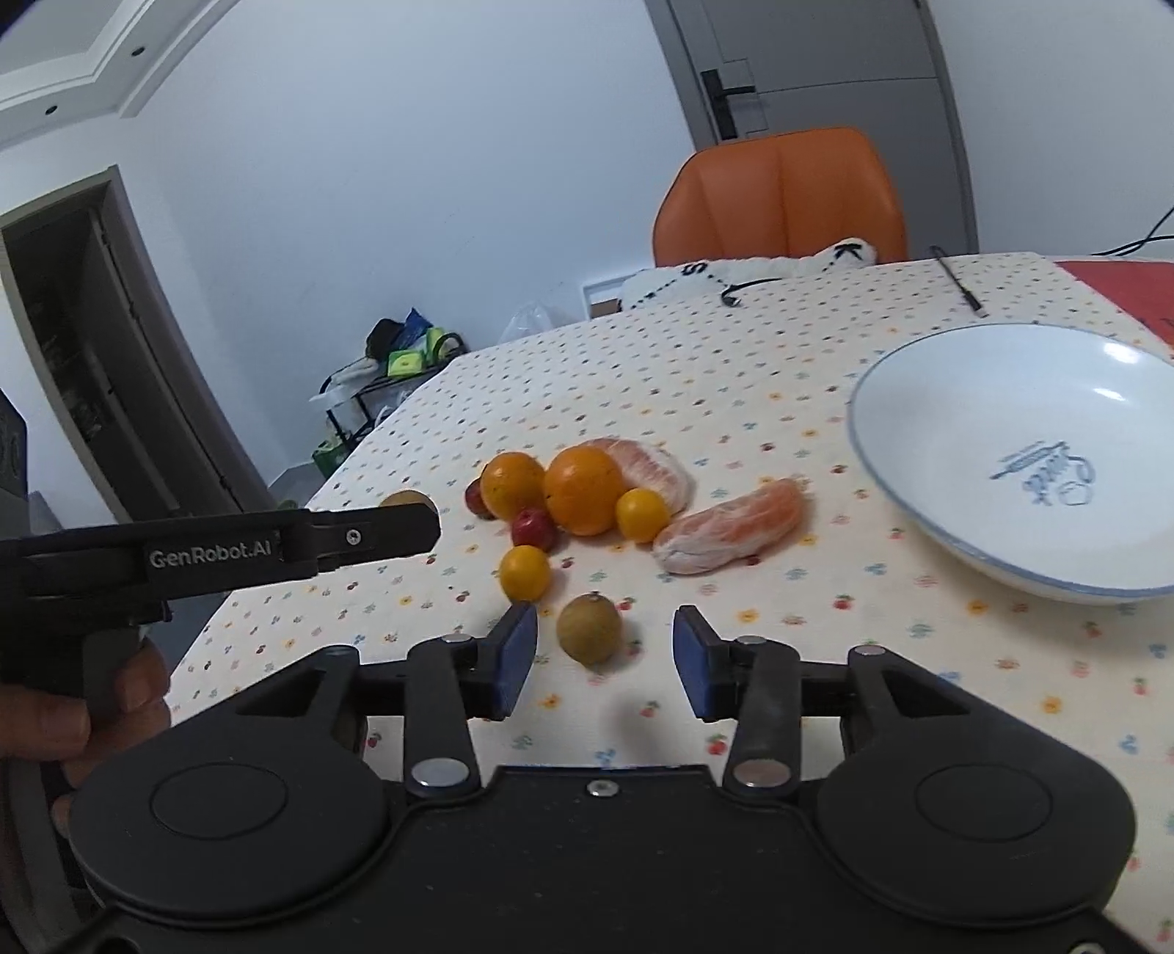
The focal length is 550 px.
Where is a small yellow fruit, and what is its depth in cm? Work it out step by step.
Position in the image: (642, 511)
Edges: (621, 533), (660, 495)
Span in the image = √((660 − 621)² + (533 − 495)²) = 54 px
True span ≈ 2.5 cm
Distance = focal length × true span ÷ span in the image = 550 × 2.5 ÷ 54 = 25.5 cm
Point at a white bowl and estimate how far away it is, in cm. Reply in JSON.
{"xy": [1025, 442], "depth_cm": 21.2}
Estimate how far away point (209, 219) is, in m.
1.826
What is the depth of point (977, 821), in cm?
4.0
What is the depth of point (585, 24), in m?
1.262
